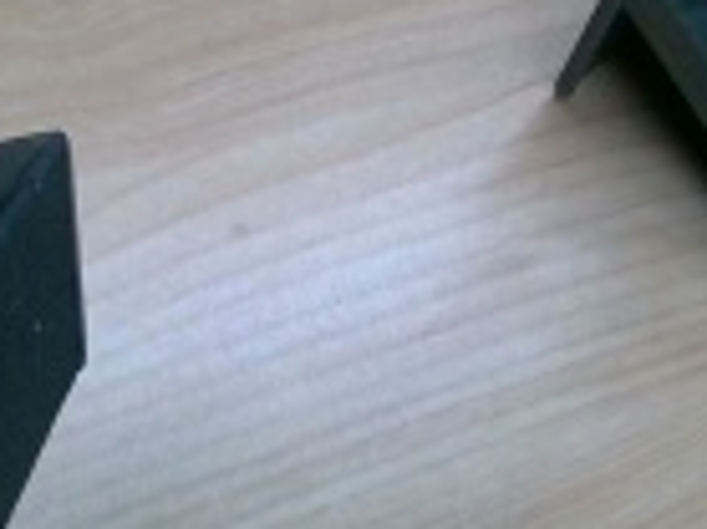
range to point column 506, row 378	223 mm
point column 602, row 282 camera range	240 mm
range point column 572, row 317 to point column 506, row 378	22 mm
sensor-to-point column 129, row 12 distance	248 mm
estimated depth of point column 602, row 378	228 mm
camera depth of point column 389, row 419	214 mm
